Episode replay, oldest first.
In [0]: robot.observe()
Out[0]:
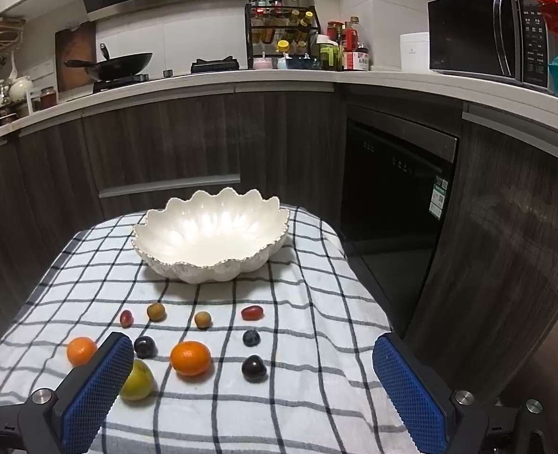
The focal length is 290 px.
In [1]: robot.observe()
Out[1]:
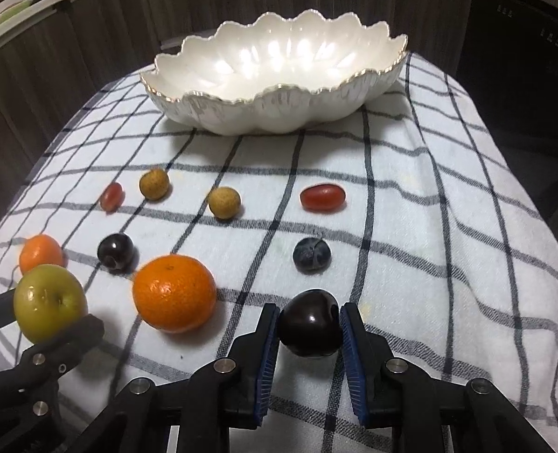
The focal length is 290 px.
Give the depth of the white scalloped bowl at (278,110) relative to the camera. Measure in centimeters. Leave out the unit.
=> 19.2
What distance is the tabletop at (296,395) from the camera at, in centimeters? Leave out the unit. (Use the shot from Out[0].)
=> 27.0
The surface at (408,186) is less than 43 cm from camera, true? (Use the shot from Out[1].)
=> yes
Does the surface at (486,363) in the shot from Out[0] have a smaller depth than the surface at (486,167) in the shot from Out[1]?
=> no
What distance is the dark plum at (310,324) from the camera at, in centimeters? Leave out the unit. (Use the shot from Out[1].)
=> 10.2
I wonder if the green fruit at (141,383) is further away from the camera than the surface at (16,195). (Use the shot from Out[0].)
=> no
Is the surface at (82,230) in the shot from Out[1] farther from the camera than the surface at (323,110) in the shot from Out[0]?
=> no
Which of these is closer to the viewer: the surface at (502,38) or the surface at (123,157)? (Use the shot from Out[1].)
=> surface at (123,157)
